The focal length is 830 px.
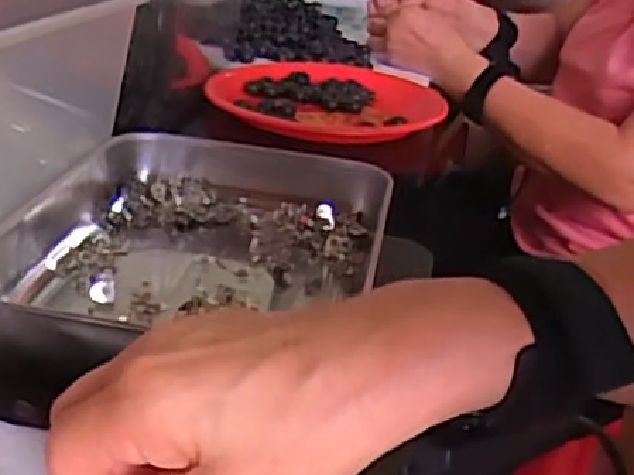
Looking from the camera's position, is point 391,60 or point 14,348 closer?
point 14,348

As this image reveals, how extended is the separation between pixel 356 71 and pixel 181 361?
2.241 ft

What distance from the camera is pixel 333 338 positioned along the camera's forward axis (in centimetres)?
26.8

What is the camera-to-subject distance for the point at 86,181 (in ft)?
1.823

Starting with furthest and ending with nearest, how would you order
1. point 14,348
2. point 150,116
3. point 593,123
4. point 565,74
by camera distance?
point 565,74 > point 593,123 > point 150,116 > point 14,348

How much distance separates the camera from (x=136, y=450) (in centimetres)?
25.2

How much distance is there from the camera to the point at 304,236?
1.828ft

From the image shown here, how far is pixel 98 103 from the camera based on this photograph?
1.924 ft

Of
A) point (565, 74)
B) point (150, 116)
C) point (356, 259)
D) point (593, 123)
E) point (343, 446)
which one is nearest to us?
point (343, 446)

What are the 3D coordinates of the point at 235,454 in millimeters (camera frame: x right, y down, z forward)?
(-25, 65, 253)

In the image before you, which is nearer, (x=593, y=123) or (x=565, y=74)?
(x=593, y=123)

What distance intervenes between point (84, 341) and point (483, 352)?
19.2cm

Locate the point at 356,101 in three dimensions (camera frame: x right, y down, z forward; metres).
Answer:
(0.040, -0.139, 0.850)

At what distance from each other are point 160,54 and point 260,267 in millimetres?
358

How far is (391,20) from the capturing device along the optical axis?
0.971m

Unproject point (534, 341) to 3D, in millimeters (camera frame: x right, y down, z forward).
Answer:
(70, 33, 269)

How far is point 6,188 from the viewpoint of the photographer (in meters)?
0.489

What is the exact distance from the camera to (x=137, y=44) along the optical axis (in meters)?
0.749

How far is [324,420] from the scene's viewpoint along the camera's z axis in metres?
0.256

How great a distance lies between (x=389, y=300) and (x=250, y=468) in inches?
2.91

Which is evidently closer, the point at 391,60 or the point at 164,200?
the point at 164,200

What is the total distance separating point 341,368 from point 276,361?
0.020 meters

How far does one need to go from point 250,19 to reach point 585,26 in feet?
1.396
